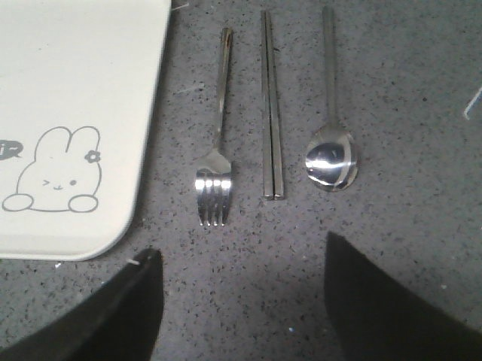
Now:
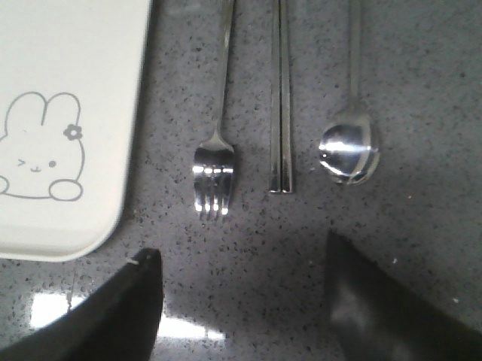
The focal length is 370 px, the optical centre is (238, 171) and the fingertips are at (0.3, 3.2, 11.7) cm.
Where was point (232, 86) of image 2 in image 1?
[229, 115]
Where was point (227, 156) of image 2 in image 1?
[225, 167]
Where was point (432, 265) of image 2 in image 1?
[417, 256]
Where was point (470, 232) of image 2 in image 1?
[448, 224]
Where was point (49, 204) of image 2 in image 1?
[67, 215]
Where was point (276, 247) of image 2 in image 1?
[272, 245]
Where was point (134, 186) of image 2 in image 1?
[143, 198]
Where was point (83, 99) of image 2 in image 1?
[102, 130]
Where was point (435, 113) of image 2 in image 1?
[405, 130]
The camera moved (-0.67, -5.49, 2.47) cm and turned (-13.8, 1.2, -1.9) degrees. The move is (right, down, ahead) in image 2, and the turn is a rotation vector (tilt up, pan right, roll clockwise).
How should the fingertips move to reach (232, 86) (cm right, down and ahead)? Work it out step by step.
Same point in image 1: (229, 115)
Lens distortion: small
Corrected for the turn = (229, 115) rotated by (13.8, -1.2, 1.9) degrees = (224, 18)
Disparity in y = 18 - 86 = -68 px
Pixels from centre = 18 - 171 = -153 px
Depth = (focal length * move down - pixels from centre * move ahead) / disparity = (370 * (-5.49) - (-153) * 2.47) / (-68) = (-2031.3 - (-377.91)) / (-68) = -1653.39 / (-68) = 24.3 cm
Right of the camera = (x - centre x) * depth / focal length = (232 - 238) * 24.3 / 370 = -0.4 cm
Down from the camera = (y - centre y) * depth / focal length = (86 - 171) * 24.3 / 370 = -5.6 cm
From the fingertips = (right, down, depth) - fingertips = (-0.4, -5.6, 24.3) - (0.3, 3.2, 11.7) = (-0.7, -8.8, 12.6) cm
Between the fingers? no
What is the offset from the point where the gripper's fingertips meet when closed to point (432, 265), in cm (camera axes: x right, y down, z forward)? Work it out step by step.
Same point in image 1: (417, 256)
Lens distortion: small
Corrected for the turn = (417, 256) rotated by (13.8, -1.2, 1.9) degrees = (402, 171)
Disparity in y = 171 - 265 = -94 px
Pixels from centre = 171 - 171 = 0 px
Depth = (focal length * move down - pixels from centre * move ahead) / disparity = (370 * (-5.49) - 0 * 2.47) / (-94) = (-2031.3 - 0) / (-94) = -2031.3 / (-94) = 21.6 cm
Right of the camera ≈ 11.2 cm
Down from the camera ≈ 5.4 cm
From the fingertips = (right, down, depth) - fingertips = (11.2, 5.4, 21.6) - (0.3, 3.2, 11.7) = (10.9, 2.2, 9.9) cm
Between the fingers? no
